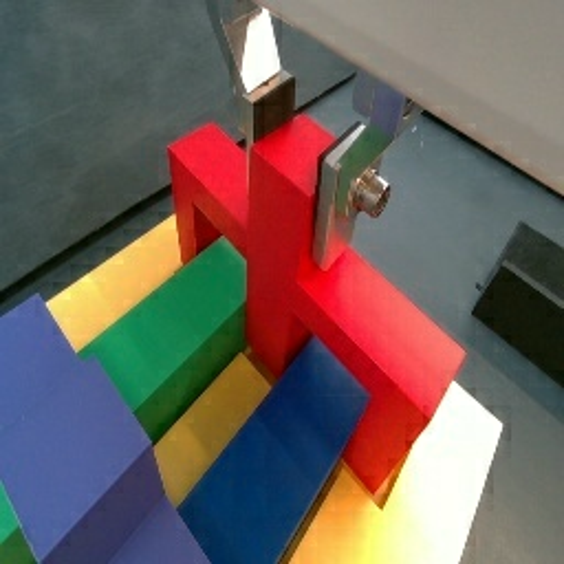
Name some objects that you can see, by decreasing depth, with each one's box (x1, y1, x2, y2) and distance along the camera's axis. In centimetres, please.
1. black block: [474, 223, 564, 386], 27.4 cm
2. yellow board: [46, 216, 181, 350], 20.6 cm
3. yellow board: [154, 355, 269, 505], 16.8 cm
4. yellow board: [291, 383, 502, 564], 16.6 cm
5. green block: [79, 238, 247, 443], 16.4 cm
6. blue block: [0, 295, 82, 434], 13.7 cm
7. blue block: [178, 339, 368, 564], 13.4 cm
8. blue block: [0, 361, 163, 564], 9.0 cm

